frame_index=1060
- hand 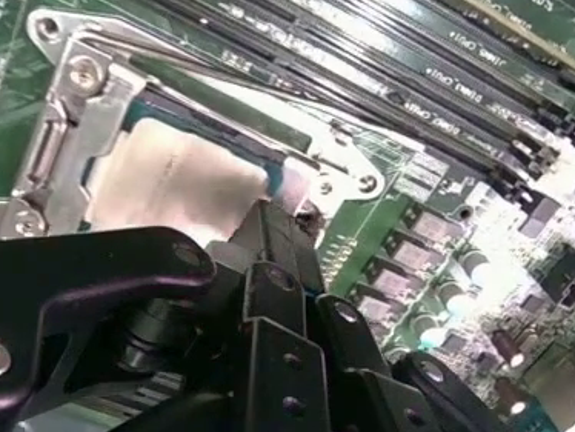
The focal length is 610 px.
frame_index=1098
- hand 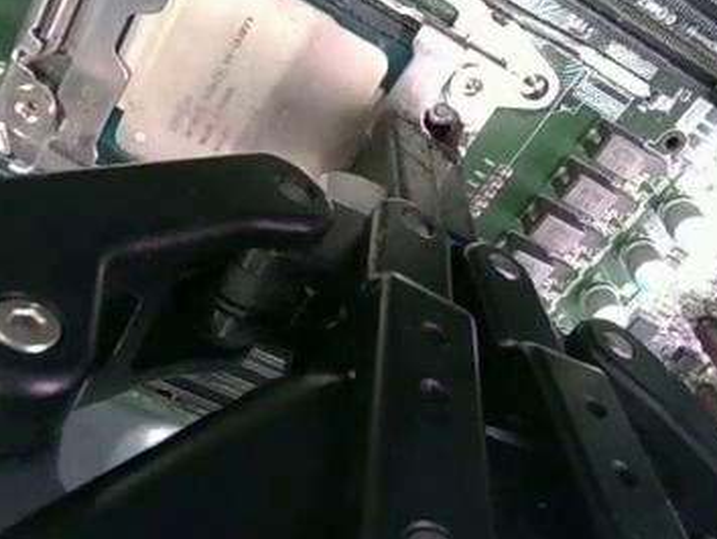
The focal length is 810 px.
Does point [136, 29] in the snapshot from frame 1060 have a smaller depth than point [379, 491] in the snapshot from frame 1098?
Nope

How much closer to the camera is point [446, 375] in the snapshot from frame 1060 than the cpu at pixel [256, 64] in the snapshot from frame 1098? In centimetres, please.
2.4cm

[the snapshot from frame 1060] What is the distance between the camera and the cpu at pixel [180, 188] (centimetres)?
16.5cm

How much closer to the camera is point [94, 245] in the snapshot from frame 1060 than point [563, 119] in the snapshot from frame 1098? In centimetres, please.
6.3cm

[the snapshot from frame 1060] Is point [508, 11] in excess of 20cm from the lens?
Nope

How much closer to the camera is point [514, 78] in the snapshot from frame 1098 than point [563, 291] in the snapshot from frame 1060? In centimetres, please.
4.0cm

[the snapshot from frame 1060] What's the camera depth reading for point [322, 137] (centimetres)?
17.0cm

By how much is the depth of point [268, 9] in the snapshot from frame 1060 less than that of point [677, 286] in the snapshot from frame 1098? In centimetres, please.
3.1cm

